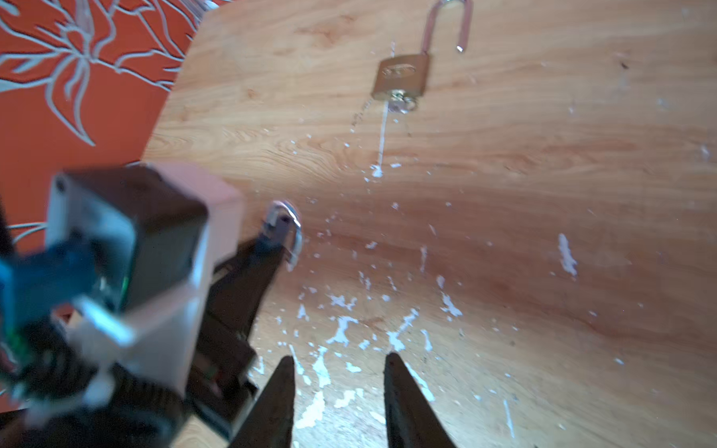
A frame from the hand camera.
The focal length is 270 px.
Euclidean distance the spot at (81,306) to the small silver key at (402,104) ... 305 millimeters
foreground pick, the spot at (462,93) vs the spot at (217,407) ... the spot at (217,407)
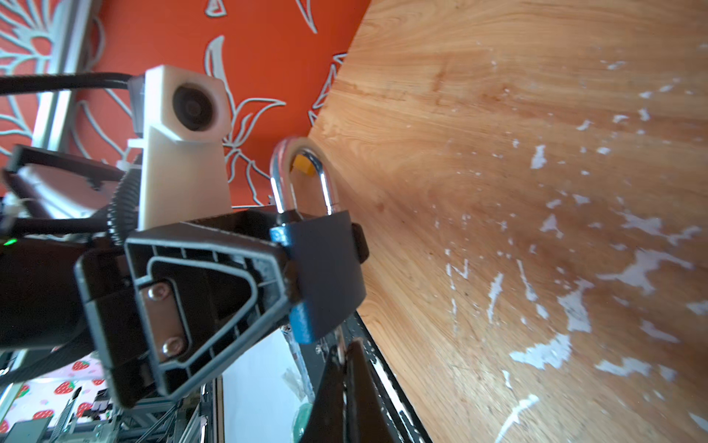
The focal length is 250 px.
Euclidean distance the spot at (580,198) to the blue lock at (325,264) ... 201 millimeters
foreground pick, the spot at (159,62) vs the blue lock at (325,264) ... the blue lock at (325,264)
